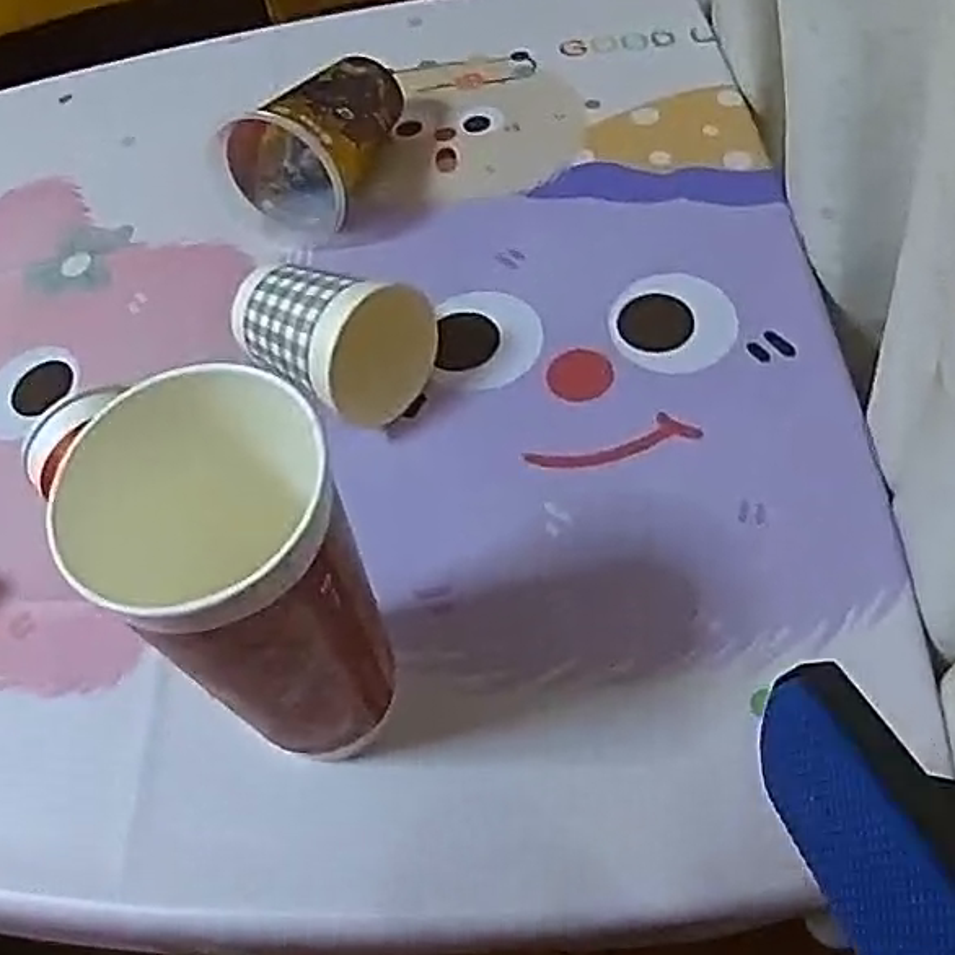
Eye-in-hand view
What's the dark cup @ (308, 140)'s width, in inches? I'd say 3.6 in.
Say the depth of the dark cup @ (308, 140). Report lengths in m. 0.696 m.
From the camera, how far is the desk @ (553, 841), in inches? 19.1 in from the camera.
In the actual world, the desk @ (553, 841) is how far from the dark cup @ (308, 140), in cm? It's about 48.4 cm.
